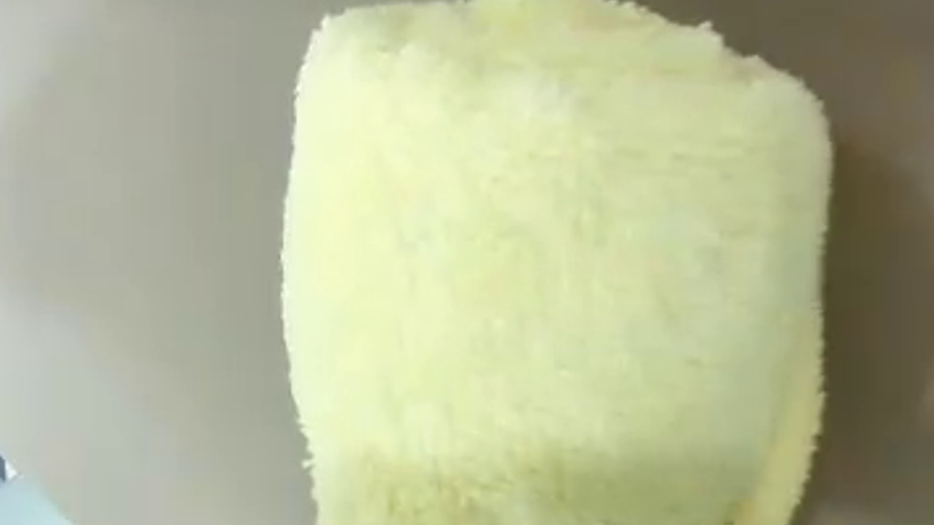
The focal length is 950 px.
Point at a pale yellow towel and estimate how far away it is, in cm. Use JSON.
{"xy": [552, 442], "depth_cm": 11.2}
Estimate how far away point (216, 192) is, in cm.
24.2
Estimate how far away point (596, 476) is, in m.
0.113
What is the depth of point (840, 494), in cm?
16.2
